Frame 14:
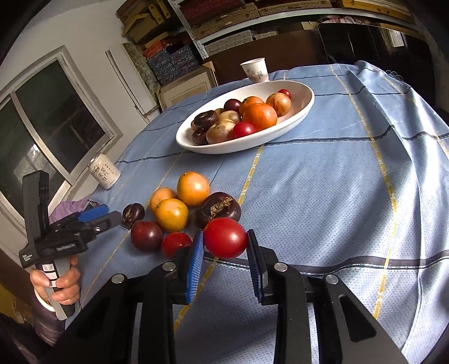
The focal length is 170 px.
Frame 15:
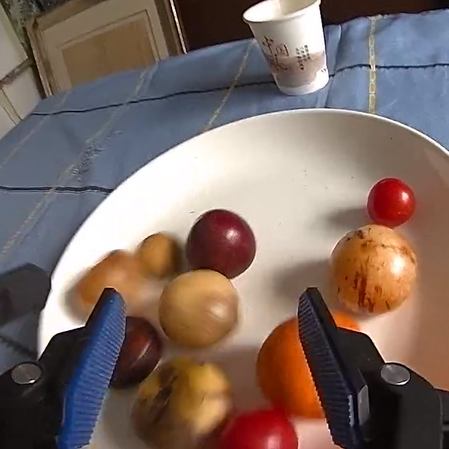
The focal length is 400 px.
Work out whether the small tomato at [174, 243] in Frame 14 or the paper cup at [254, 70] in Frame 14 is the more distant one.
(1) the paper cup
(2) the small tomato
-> (1)
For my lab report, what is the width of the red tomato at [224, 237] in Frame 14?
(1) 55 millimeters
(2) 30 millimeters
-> (2)
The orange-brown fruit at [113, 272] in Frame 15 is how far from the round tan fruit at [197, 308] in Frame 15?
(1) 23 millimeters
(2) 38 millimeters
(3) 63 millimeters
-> (3)
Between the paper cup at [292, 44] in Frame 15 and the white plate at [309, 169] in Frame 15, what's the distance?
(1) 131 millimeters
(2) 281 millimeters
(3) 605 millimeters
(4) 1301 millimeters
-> (1)
